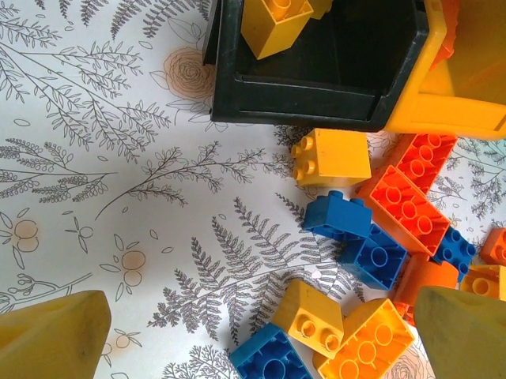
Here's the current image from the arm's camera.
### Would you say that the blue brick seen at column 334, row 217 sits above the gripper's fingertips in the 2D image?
Yes

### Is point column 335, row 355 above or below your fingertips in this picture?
Below

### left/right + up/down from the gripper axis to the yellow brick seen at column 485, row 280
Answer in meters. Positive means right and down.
[0.168, 0.087]

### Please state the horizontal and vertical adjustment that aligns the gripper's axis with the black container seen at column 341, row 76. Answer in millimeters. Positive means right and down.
[65, -47]

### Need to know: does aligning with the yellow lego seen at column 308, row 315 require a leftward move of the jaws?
No

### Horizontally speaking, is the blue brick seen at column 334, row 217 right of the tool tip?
Yes

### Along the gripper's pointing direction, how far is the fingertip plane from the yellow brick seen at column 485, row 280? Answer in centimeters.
10.4

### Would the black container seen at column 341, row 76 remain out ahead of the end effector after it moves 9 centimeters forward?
Yes

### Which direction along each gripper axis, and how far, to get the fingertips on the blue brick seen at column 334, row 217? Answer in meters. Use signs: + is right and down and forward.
[0.045, 0.024, 0.090]

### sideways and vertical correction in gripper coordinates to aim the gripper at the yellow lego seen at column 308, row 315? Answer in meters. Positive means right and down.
[0.027, 0.065]

